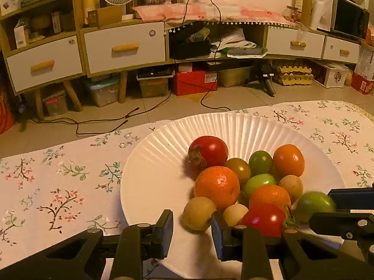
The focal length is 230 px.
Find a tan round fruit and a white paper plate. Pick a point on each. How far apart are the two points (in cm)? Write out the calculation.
Tan round fruit: pixel (199, 213), depth ≈ 17.3 cm
White paper plate: pixel (161, 168), depth ≈ 22.3 cm
Offset in the image plane ≈ 4.8 cm
Depth offset = 22.3 - 17.3 = 5.0 cm
Straight-line distance = √(offset in the image plane² + depth offset²) = √(4.8² + 5.0²) = 6.9 cm
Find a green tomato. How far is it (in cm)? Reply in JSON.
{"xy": [314, 204], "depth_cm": 16.1}
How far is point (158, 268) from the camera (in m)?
0.172
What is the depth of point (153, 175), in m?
0.211
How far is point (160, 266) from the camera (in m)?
0.173
